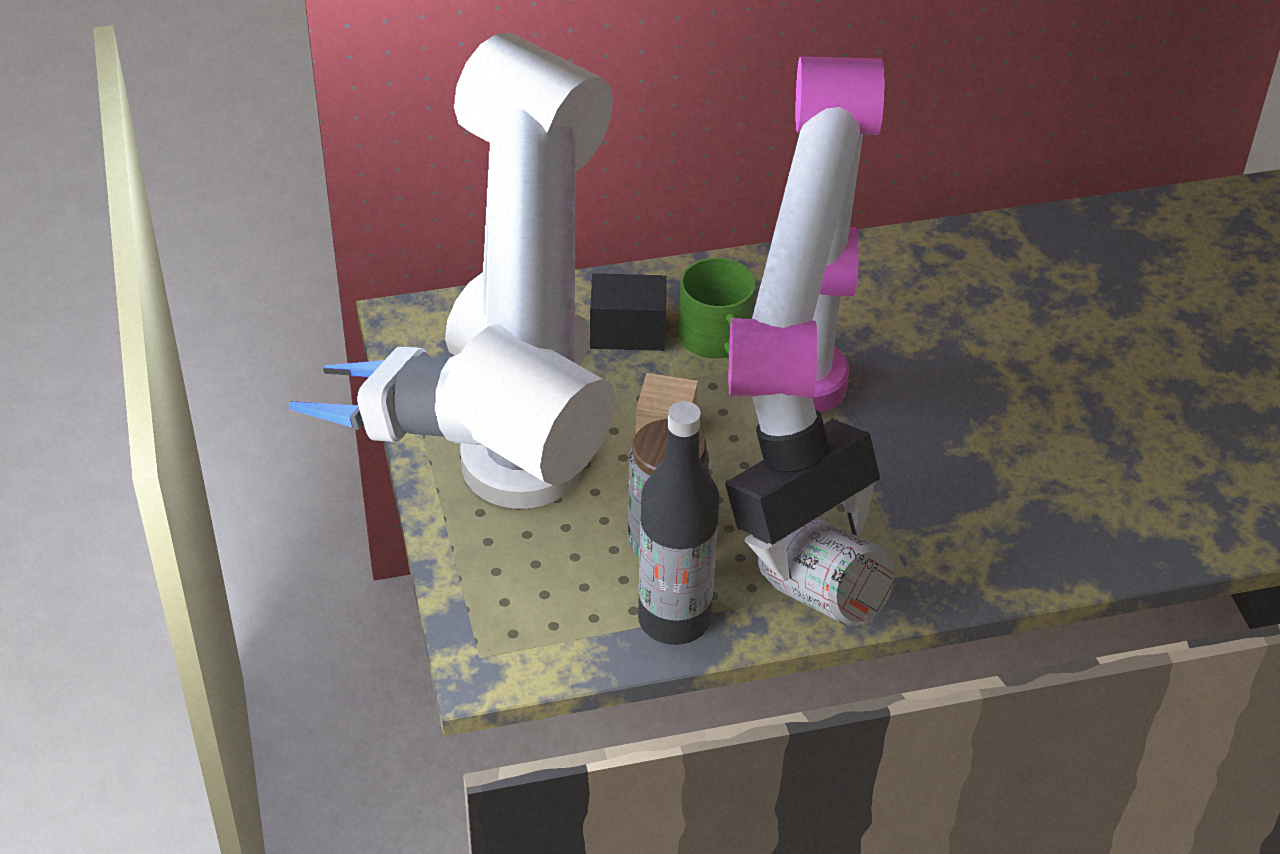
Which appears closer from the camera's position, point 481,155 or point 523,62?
point 523,62

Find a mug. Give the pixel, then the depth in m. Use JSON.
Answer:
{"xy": [713, 304], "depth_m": 2.443}

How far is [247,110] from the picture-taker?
3829 mm

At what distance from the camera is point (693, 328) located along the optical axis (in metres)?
2.370

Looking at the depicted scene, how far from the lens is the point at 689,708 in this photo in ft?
9.503

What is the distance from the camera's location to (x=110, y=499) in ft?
10.335

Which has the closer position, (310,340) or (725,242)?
(725,242)

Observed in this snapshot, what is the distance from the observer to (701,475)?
1.956 meters

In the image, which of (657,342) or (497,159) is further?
(657,342)

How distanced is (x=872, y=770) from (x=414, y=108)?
1067mm

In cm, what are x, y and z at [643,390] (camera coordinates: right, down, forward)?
(0.4, -4.0, 227.0)

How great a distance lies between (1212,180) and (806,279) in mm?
906

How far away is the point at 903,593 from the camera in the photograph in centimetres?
215.1

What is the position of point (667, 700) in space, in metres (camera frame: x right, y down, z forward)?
(0.039, 0.388, 2.906)

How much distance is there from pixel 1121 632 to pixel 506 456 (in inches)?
60.12

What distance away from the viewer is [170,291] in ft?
11.416

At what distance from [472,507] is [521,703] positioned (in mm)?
268

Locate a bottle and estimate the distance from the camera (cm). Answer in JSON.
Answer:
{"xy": [678, 537], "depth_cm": 197.7}

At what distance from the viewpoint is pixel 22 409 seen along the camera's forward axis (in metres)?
3.280
